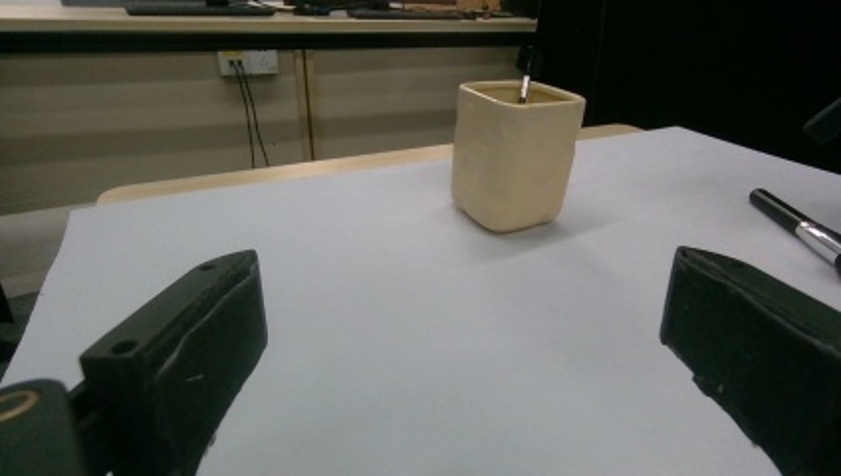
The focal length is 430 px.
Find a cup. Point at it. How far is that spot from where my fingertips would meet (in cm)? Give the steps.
Where the fingertips would meet: at (458, 266), depth ≈ 11.4 cm
Cup: at (514, 137), depth ≈ 31.3 cm
Forward = object depth − fingertip depth = 31.3 − 11.4 = 19.9 cm
Right of the fingertips ≈ 5.8 cm
Down from the fingertips ≈ -8.1 cm
Distance = √(forward² + right² + down²) = √(19.9² + 5.8² + (-8.1)²) = 22.3 cm
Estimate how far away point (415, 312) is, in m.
0.27
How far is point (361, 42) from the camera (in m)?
1.08
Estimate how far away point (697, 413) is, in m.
0.21
